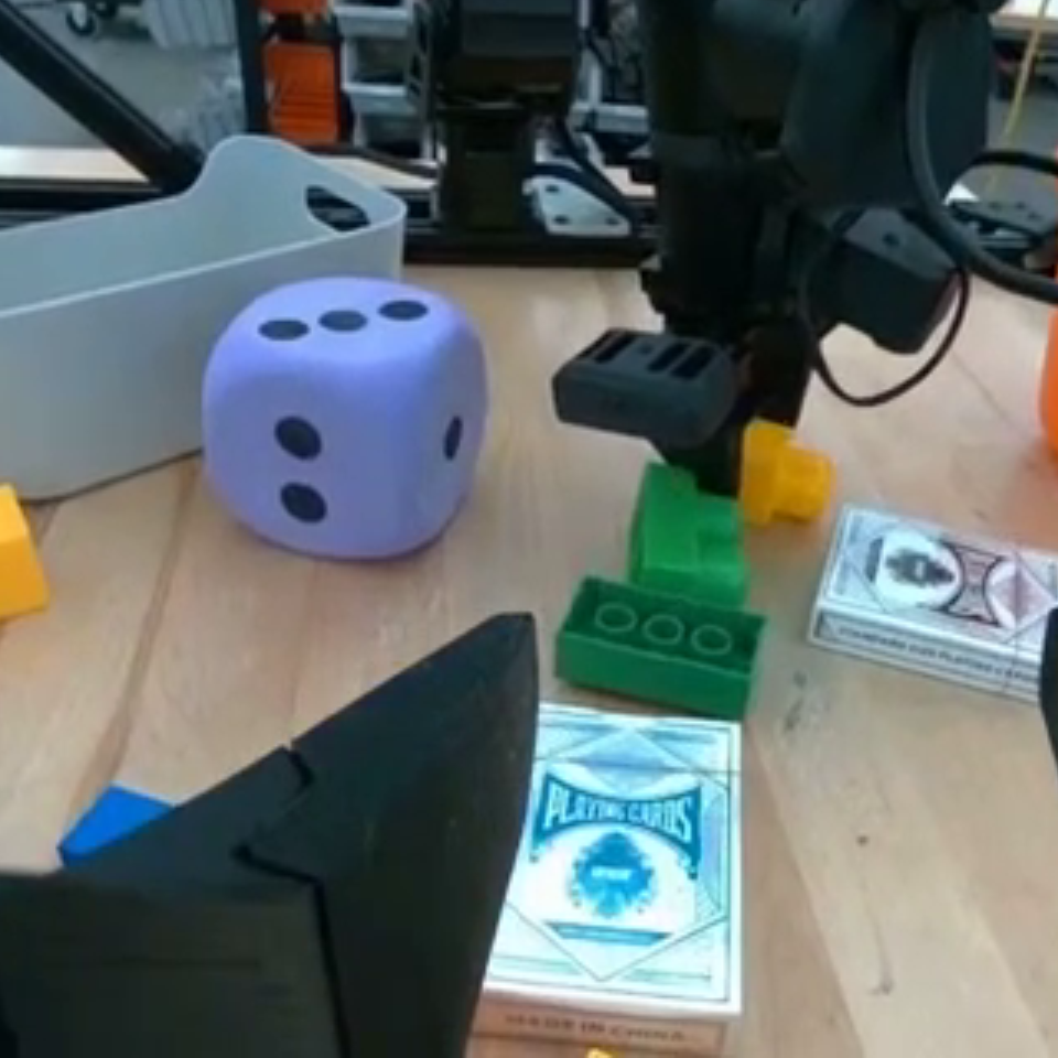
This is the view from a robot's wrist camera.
the purple die width (real): 98mm
width across the green studded plastic block located at x=689, y=524: 40mm
range to the green studded plastic block located at x=689, y=524: 380mm
the purple die observed depth: 353mm
